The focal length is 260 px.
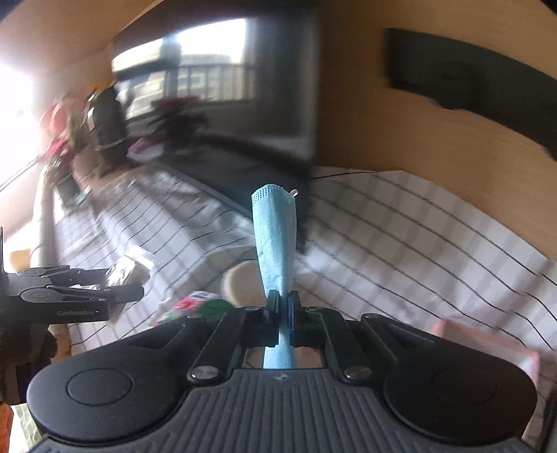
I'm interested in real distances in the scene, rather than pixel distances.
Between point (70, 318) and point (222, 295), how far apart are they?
0.855ft

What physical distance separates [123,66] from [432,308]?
0.931 meters

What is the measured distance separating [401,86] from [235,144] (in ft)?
0.816

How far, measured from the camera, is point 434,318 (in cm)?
34.0

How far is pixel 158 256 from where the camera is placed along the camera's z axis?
18.28 inches

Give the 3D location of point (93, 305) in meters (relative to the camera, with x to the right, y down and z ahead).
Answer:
(-0.162, 0.060, 0.175)

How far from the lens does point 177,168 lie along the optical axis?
55.4cm

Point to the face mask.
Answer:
(276, 243)

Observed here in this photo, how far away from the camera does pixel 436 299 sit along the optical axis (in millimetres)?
336

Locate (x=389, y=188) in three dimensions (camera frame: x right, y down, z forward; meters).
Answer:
(0.166, -0.072, 0.373)

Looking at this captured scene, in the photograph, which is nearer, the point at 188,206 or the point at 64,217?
the point at 188,206

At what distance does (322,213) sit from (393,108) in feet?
0.728

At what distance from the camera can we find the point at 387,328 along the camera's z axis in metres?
0.078

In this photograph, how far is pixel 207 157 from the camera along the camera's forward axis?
0.441 meters

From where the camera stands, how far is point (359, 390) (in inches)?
1.96

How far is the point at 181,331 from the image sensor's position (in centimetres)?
7.4

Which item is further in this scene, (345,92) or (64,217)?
(64,217)
